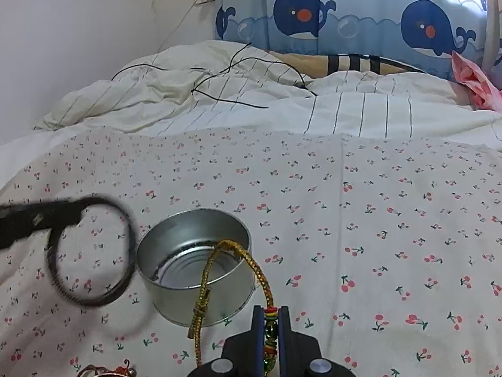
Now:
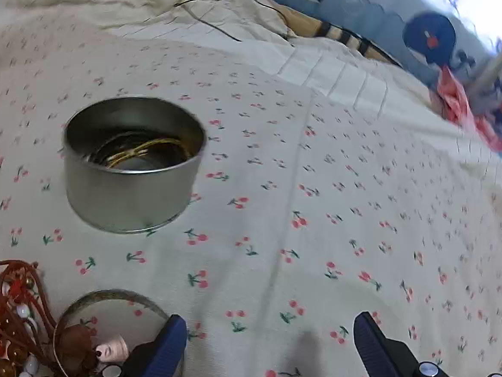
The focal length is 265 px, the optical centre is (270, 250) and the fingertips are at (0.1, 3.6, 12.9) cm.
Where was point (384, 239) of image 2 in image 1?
[430, 275]
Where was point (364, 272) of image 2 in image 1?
[411, 314]
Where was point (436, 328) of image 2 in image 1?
[492, 345]
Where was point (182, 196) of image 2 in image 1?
[246, 289]
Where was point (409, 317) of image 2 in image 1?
[461, 344]
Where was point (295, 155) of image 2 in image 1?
[337, 217]
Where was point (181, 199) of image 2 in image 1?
[246, 289]
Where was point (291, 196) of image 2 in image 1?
[338, 262]
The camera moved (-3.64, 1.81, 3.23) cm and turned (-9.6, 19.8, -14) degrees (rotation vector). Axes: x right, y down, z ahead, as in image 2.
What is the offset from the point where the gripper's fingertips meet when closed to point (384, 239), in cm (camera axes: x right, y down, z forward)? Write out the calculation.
Match in image 1: (430, 275)
Lens distortion: too large to triangulate
Depth ≈ 21.1 cm
Right of the camera ≈ 9.6 cm
Down from the camera ≈ -0.9 cm
Offset = (right, down, depth) - fingertips = (9.6, -0.9, 21.1) - (0.1, 3.6, 12.9) = (9.5, -4.5, 8.2) cm
Would closing now pinch that exact spot? no
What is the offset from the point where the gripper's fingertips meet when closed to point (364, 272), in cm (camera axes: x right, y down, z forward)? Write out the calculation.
Match in image 1: (411, 314)
Lens distortion: too large to triangulate
Depth ≈ 17.9 cm
Right of the camera ≈ 6.7 cm
Down from the camera ≈ 1.5 cm
Offset = (right, down, depth) - fingertips = (6.7, 1.5, 17.9) - (0.1, 3.6, 12.9) = (6.6, -2.1, 5.0) cm
Would closing now pinch that exact spot? no
